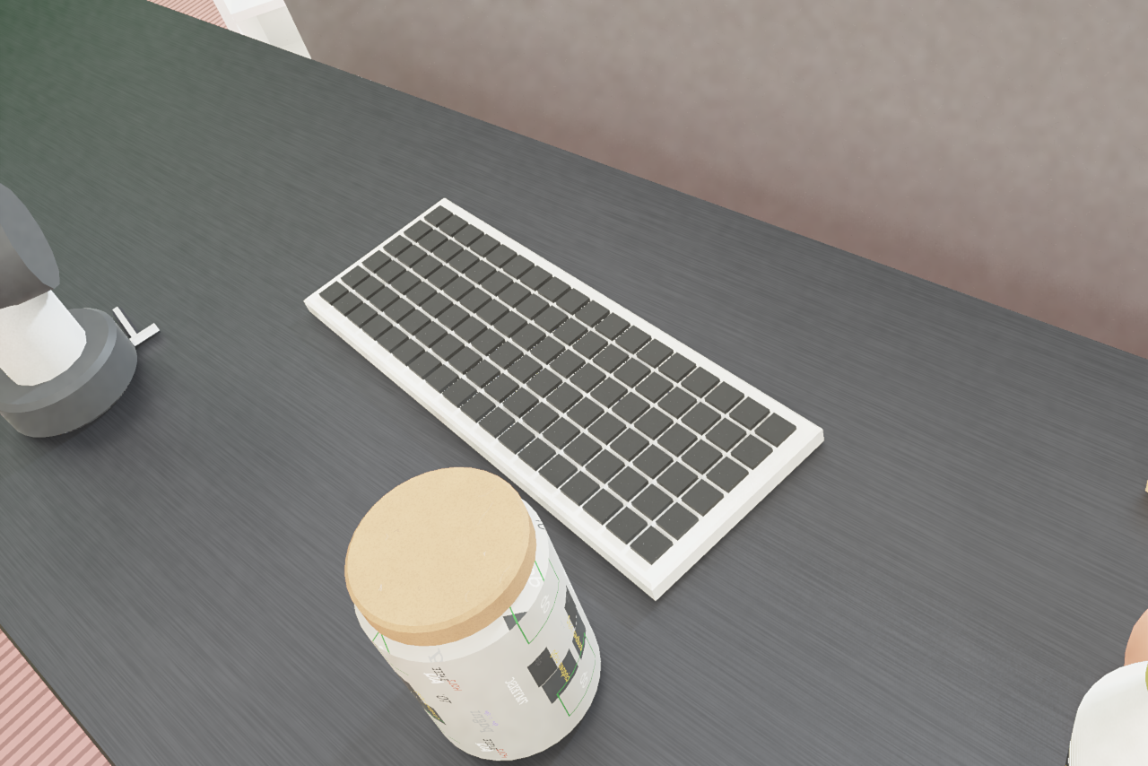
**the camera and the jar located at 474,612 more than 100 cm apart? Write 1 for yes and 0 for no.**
0

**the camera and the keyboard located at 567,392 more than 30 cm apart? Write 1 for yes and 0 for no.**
1

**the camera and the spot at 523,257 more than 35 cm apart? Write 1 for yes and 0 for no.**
1

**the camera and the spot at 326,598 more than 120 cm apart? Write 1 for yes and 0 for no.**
0

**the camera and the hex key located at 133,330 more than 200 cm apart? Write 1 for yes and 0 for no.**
0

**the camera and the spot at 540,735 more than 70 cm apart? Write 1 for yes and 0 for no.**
0

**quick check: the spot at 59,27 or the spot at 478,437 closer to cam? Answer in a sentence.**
The spot at 478,437 is nearer.

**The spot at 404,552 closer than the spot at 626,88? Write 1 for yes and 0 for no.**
1

